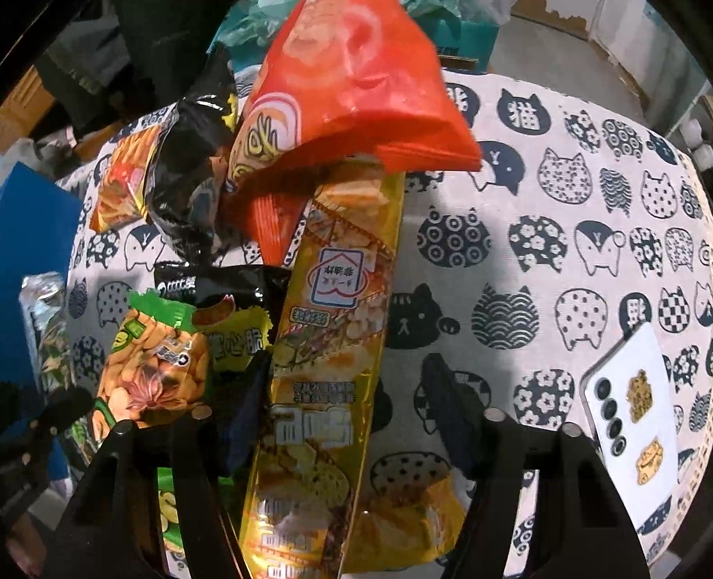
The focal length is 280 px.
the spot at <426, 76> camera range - 5.9 cm
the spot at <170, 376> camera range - 7.2 cm
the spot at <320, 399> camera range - 9.1 cm
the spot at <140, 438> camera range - 5.9 cm
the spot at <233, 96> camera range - 10.2 cm
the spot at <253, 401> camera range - 8.3 cm
